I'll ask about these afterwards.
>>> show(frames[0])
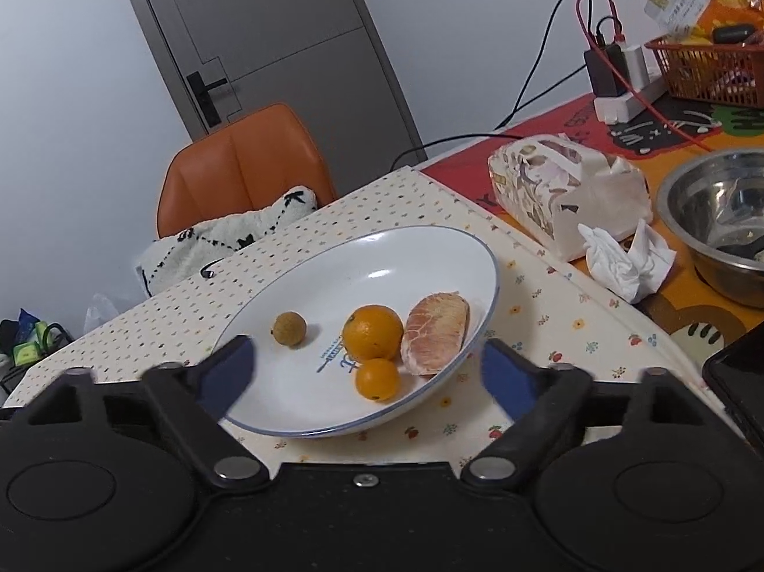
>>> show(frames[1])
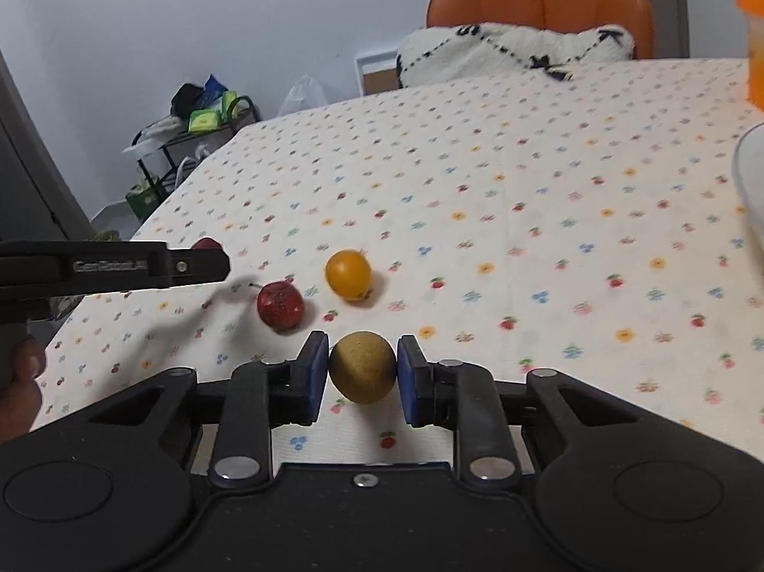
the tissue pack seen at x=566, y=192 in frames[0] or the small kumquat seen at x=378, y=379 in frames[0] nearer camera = small kumquat
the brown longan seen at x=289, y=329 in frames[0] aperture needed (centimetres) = 3
